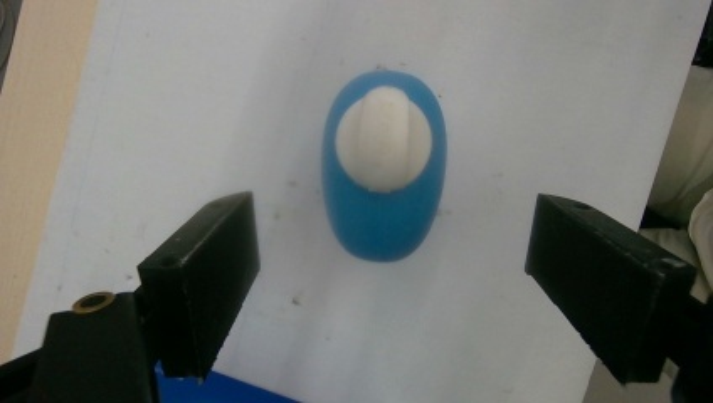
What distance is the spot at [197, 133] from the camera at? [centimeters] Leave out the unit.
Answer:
32.2
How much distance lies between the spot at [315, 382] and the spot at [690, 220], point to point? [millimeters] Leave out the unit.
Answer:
526
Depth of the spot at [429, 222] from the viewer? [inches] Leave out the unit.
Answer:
6.3
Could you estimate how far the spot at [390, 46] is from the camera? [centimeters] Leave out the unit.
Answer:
30.7
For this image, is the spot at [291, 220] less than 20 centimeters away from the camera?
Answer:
nope
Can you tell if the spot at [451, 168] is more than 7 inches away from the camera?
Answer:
yep
